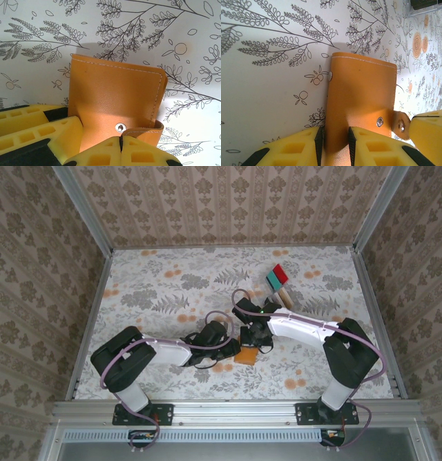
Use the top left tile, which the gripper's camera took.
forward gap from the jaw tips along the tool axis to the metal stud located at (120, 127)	2.4 centimeters
